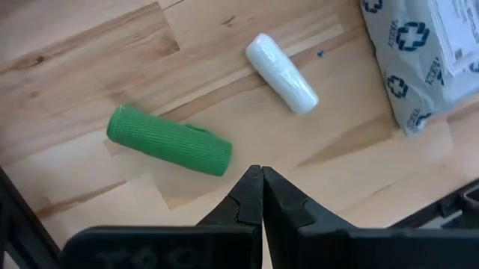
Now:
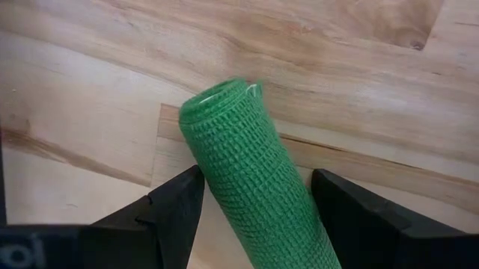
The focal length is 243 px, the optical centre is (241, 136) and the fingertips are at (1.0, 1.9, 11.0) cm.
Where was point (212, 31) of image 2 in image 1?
[101, 97]
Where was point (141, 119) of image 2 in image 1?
[99, 155]
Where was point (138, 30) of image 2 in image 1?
[71, 118]
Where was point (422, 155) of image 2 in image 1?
[215, 82]
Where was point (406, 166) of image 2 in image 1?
[215, 90]
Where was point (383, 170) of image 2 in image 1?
[211, 97]
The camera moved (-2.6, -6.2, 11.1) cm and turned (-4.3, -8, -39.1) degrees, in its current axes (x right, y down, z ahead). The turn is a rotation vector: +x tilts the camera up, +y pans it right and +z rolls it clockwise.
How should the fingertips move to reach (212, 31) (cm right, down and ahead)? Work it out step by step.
Match in image 1: (101, 97)
Lens distortion: small, but there's too little parallax to triangulate reliably
Estimated depth ≈ 9.2 cm
Right of the camera = (x - centre x) × depth / focal length = (212 - 241) × 9.2 / 243 = -1.1 cm
Down from the camera = (y - centre y) × depth / focal length = (31 - 136) × 9.2 / 243 = -4.0 cm
From the fingertips = (right, down, depth) - fingertips = (-1.1, -4.0, 9.2) - (1.0, 1.9, 11.0) = (-2.1, -5.9, -1.8) cm
Between the fingers? no
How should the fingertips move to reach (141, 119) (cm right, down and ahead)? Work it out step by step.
Match in image 1: (99, 155)
Lens distortion: small
With the camera's turn undone = (99, 155) rotated by (4.3, 8, 39.1) degrees = (162, 60)
Shift in y = 60 - 119 = -59 px
Pixels from centre = 60 - 136 = -76 px
Depth = (focal length × move down - pixels from centre × move ahead) / shift = (243 × (-6.2) - (-76) × 11.1) / (-59) = (-1506.6 - (-843.6)) / (-59) = -663 / (-59) = 11.2 cm
Right of the camera = (x - centre x) × depth / focal length = (141 - 241) × 11.2 / 243 = -4.6 cm
Down from the camera = (y - centre y) × depth / focal length = (119 - 136) × 11.2 / 243 = -0.8 cm
From the fingertips = (right, down, depth) - fingertips = (-4.6, -0.8, 11.2) - (1.0, 1.9, 11.0) = (-5.6, -2.7, 0.2) cm
Between the fingers? no
